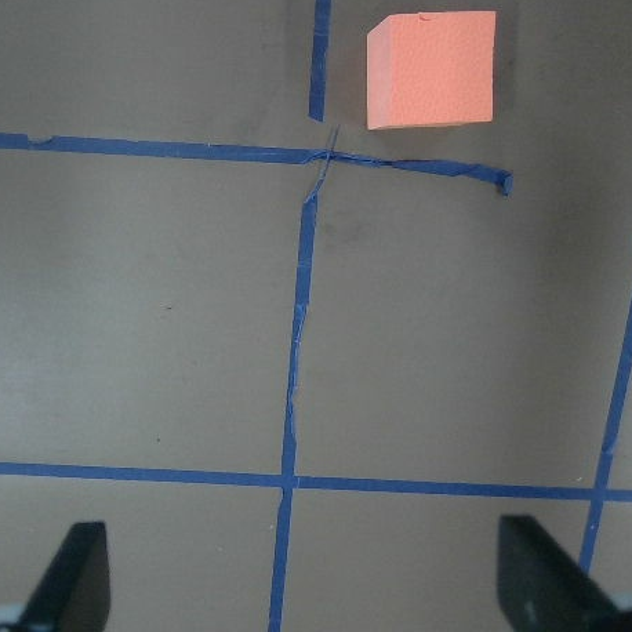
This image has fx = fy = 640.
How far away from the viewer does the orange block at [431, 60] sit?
35.4 cm.

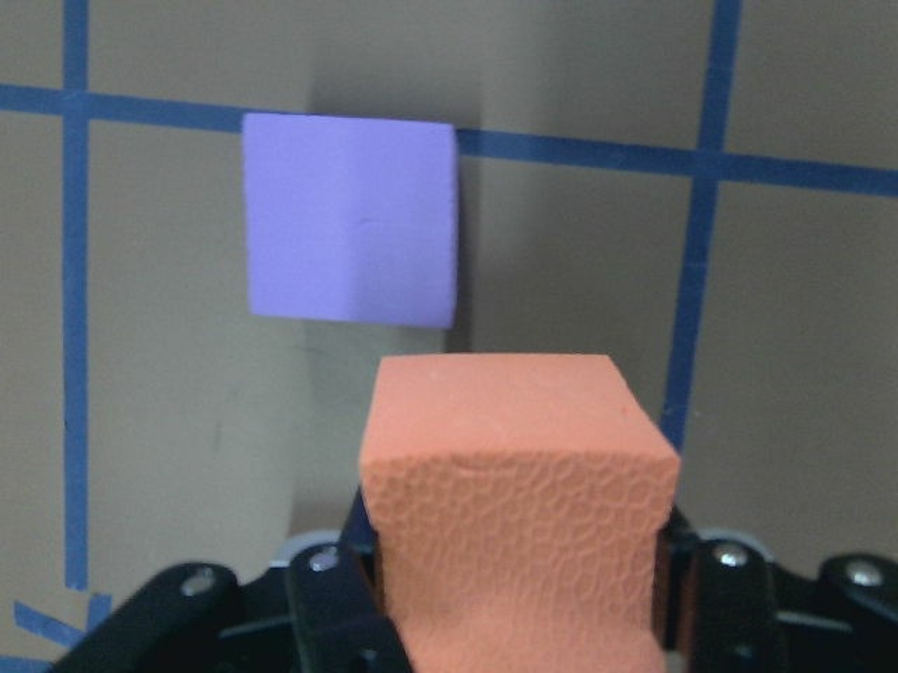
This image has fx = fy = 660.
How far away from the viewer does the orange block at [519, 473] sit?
12.0 cm.

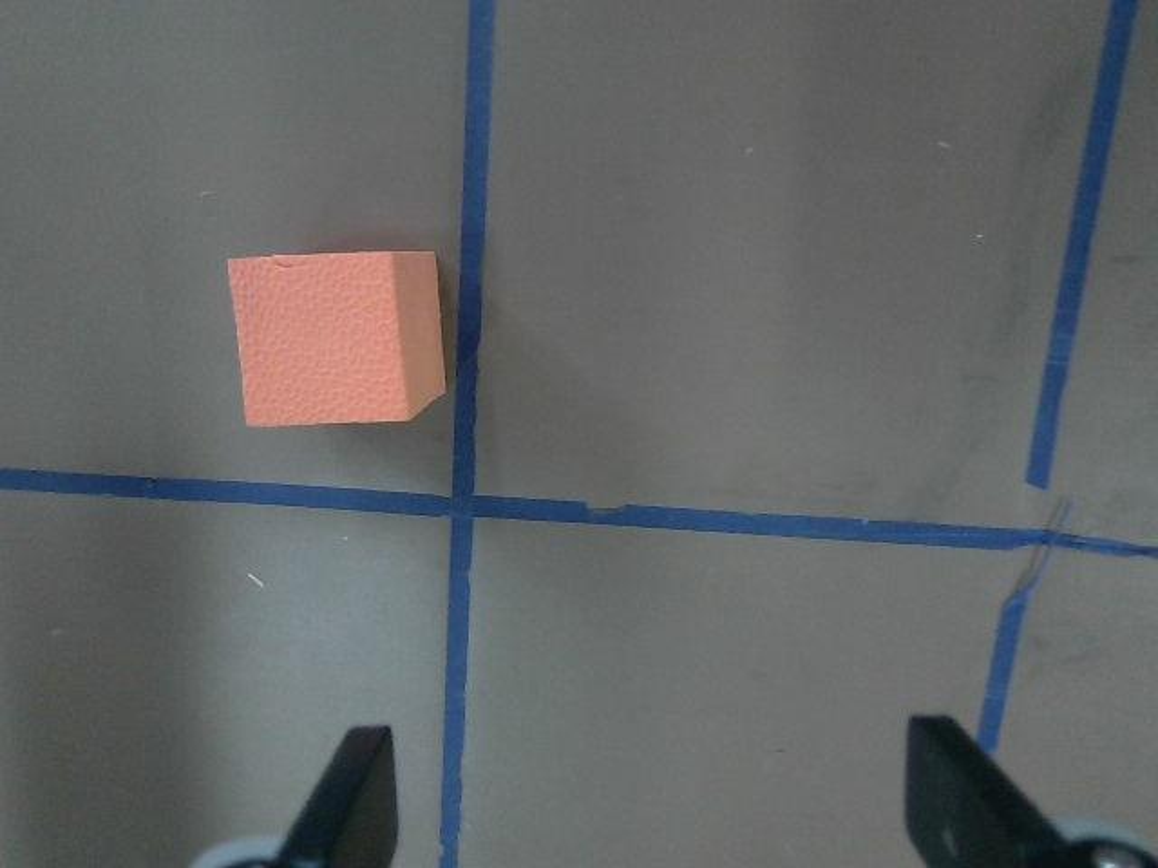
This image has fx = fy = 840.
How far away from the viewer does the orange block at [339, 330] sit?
29.1 cm.

